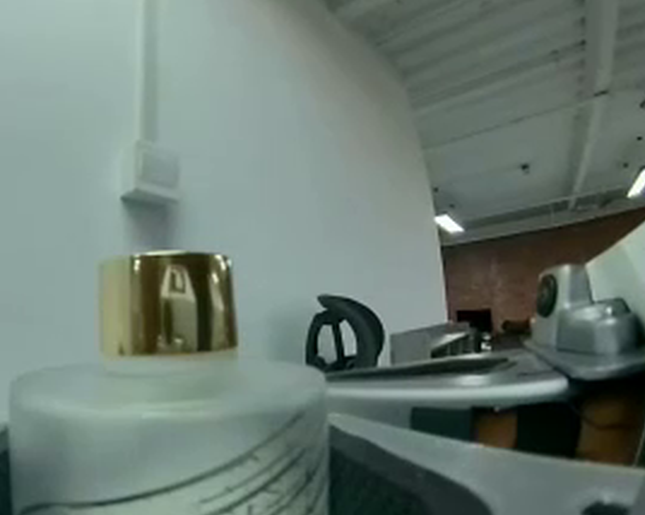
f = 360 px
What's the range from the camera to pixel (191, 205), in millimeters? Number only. 610
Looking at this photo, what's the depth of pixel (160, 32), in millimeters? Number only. 599
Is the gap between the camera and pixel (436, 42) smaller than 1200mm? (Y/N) N.
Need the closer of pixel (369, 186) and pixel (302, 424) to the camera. pixel (302, 424)
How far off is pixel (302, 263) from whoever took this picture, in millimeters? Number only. 903
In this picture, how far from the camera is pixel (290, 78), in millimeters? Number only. 1014
